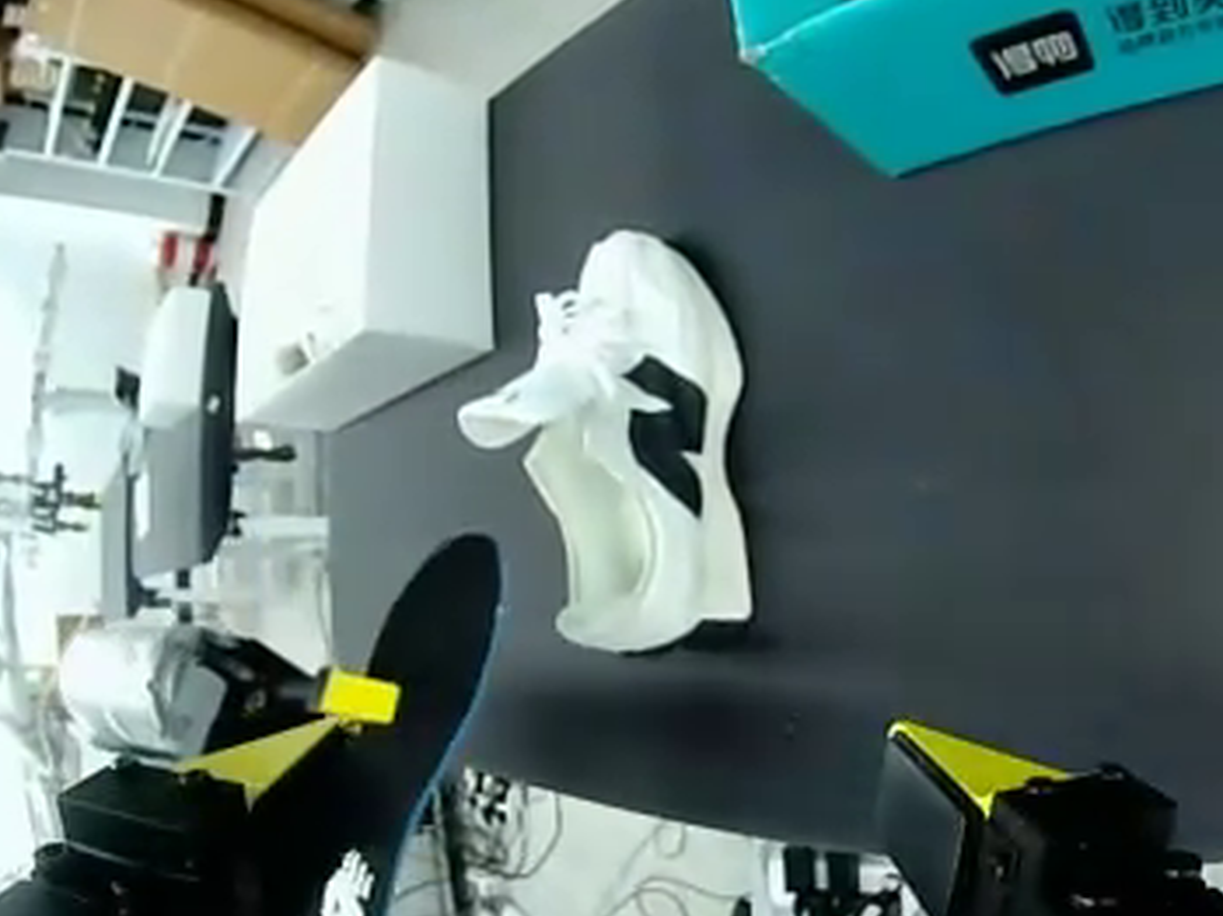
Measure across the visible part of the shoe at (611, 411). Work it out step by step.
Real size ≈ 24.5 cm
Edges: (556, 296), (714, 624)
Size in the image = √((714 − 556)² + (624 − 296)²) = 364 px
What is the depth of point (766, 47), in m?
0.294
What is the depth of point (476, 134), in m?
0.714
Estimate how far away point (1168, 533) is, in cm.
29.7
